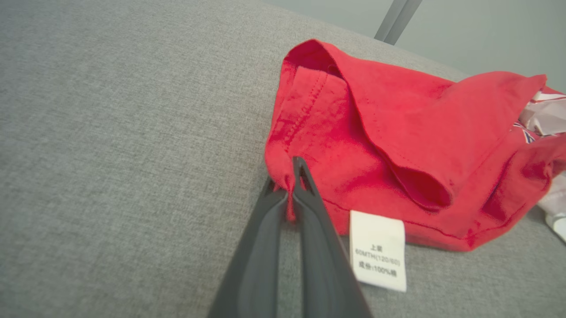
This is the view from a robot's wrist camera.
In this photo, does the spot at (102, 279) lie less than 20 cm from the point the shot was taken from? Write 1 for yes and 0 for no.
1

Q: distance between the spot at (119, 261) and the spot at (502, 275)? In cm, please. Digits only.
19.7

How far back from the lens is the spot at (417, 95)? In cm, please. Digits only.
20.1

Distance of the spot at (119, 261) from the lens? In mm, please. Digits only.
83

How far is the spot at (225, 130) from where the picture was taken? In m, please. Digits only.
0.130

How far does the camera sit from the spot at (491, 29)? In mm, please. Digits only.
547

